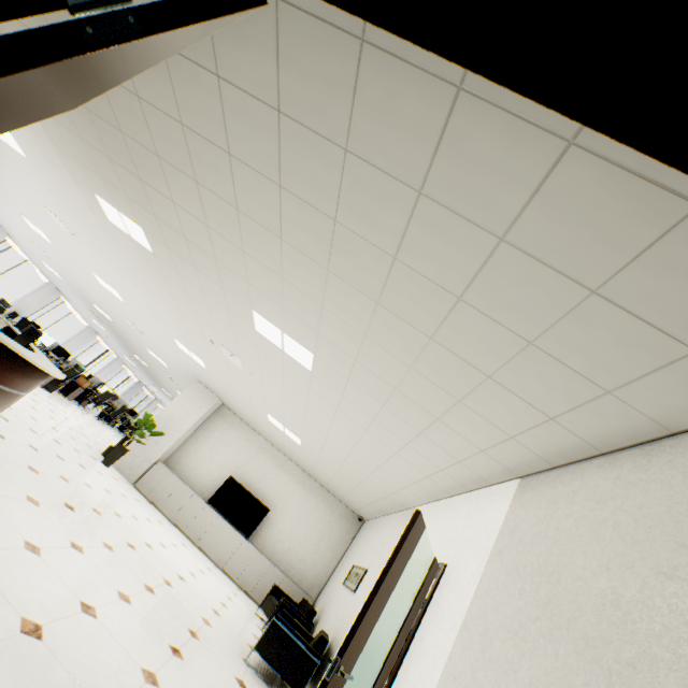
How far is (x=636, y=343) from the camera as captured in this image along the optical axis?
1.71 meters

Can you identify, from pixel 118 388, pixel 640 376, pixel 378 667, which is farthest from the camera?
pixel 118 388

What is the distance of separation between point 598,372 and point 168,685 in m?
4.01

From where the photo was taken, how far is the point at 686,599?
4.48 ft

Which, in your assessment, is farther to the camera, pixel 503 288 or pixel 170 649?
pixel 170 649

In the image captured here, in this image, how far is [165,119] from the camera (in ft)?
9.11

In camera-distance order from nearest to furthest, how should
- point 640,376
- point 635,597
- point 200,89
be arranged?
point 635,597
point 640,376
point 200,89

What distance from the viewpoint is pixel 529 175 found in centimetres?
150

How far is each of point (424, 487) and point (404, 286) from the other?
141 inches

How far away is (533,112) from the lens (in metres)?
1.34

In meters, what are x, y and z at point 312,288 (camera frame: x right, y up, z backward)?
(-0.29, 0.51, -3.15)

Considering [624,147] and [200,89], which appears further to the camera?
[200,89]

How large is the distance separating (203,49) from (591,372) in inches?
118

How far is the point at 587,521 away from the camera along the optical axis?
2.10m

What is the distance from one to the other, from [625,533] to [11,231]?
62.3 ft

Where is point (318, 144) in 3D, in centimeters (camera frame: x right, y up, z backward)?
(-15, 119, -205)

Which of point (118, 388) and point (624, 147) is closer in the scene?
point (624, 147)

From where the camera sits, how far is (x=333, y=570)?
8.88 m

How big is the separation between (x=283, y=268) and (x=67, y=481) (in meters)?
5.03

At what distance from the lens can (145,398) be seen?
100 ft

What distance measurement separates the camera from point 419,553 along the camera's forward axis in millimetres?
4270

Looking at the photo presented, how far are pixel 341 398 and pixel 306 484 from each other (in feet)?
20.7

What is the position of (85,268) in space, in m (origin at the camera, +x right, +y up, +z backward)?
(-6.86, 2.01, -9.12)
